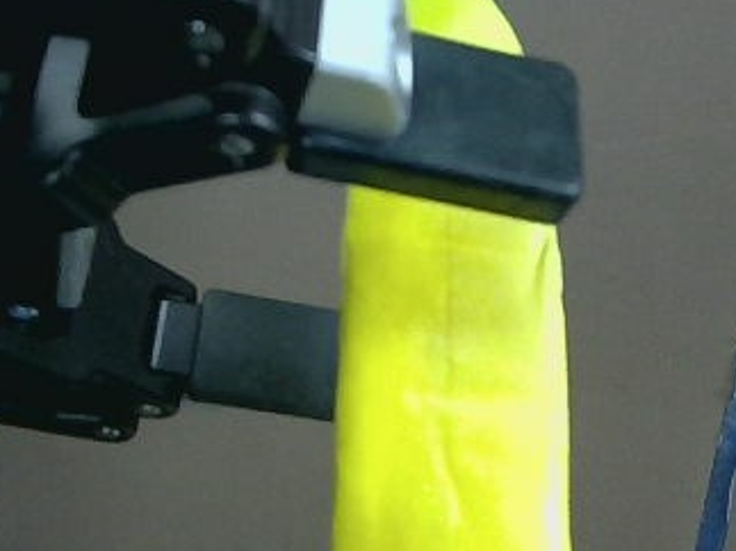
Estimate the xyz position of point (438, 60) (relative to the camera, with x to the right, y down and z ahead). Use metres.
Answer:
(0.009, -0.028, 0.136)

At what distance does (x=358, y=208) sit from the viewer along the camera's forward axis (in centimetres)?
15.0

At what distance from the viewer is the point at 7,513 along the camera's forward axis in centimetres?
58.3

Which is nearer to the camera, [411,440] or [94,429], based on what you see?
[411,440]

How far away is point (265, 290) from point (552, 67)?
1.301 feet

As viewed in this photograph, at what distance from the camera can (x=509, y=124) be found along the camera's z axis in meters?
0.134

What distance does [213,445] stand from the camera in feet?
1.717

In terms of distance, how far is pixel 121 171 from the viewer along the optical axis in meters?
0.134

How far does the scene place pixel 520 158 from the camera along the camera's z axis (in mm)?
132

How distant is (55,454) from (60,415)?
1.259ft

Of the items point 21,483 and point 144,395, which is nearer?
point 144,395

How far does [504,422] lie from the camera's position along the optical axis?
141 millimetres

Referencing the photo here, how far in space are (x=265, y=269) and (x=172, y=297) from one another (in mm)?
309

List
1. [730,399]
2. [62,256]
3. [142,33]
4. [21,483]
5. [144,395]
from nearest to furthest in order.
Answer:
[142,33], [62,256], [144,395], [730,399], [21,483]

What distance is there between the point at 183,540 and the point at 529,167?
1.407ft

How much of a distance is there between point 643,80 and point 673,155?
3.7cm

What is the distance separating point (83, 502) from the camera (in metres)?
0.558

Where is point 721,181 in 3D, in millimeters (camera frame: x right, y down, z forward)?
(142, -38, 424)

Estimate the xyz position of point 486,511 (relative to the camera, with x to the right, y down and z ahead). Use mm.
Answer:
(15, 30, 138)

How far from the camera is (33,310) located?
173 millimetres

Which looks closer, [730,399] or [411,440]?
[411,440]

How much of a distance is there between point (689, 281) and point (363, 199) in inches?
11.91

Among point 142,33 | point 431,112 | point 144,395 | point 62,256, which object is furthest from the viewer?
point 144,395
